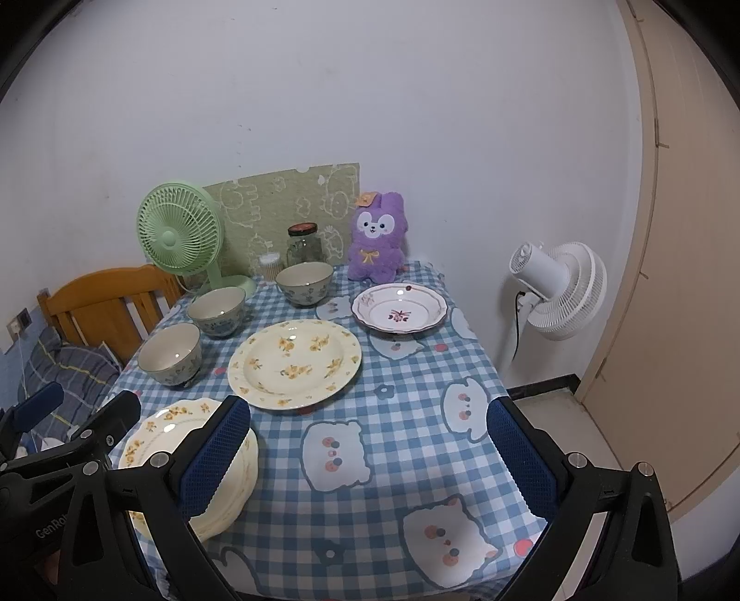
Question: The spot at x=514, y=206 — depth? Roughly is fine.
Answer: Seen from the camera, the spot at x=514, y=206 lies at a depth of 71 centimetres.

Question: I'm wondering how far the spot at x=173, y=326 is from the spot at x=415, y=107. Roughly is fine.
Answer: The real-world distance between the spot at x=415, y=107 and the spot at x=173, y=326 is approximately 72 centimetres.

Question: The spot at x=173, y=326 or the spot at x=491, y=538, which one's closer?
Answer: Checking the spot at x=491, y=538 against the spot at x=173, y=326, the one with less depth is the spot at x=491, y=538.

